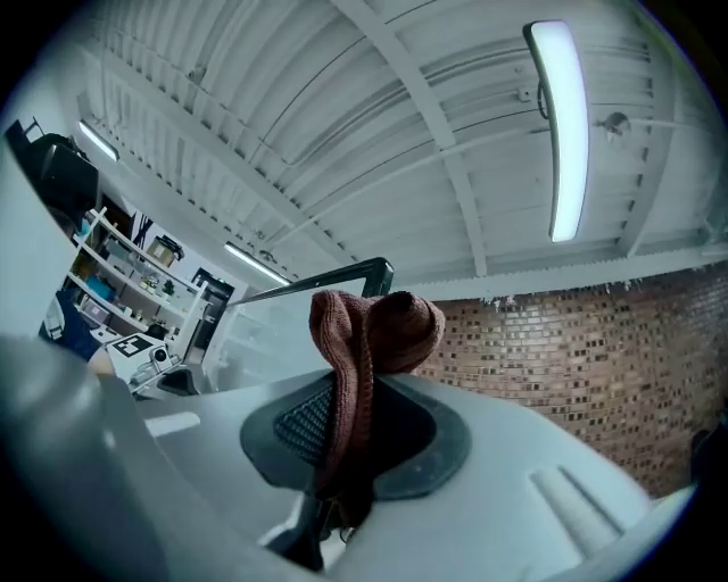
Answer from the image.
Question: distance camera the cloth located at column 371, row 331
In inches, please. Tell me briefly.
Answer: The range from the camera to the cloth located at column 371, row 331 is 4.1 inches.

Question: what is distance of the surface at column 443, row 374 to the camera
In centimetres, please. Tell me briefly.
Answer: The surface at column 443, row 374 is at a depth of 133.6 centimetres.

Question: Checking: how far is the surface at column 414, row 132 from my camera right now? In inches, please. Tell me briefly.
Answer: From the viewpoint of this photo, the surface at column 414, row 132 is 31.8 inches away.

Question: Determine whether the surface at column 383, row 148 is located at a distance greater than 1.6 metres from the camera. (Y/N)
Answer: N

